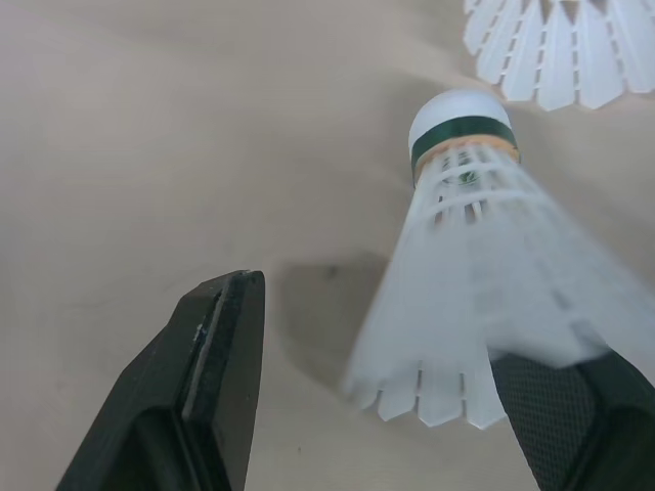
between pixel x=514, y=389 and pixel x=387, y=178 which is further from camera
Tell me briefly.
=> Farther: pixel x=387, y=178
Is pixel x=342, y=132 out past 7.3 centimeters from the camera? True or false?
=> True
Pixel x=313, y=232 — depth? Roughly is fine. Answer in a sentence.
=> Its depth is about 11 centimeters.
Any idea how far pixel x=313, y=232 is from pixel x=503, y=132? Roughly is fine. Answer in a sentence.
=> It's about 6 centimeters.
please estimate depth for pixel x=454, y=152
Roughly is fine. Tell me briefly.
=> Approximately 10 centimeters.
